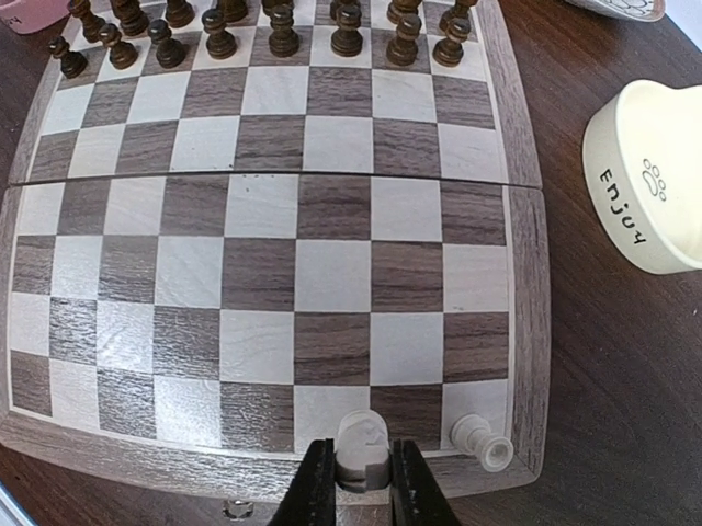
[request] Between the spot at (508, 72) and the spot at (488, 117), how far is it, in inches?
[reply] 1.5 inches.
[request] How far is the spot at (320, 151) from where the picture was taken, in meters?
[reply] 0.158 meters.
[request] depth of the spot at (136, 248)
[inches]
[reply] 5.7 inches.
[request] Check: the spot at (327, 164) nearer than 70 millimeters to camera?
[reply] Nope.
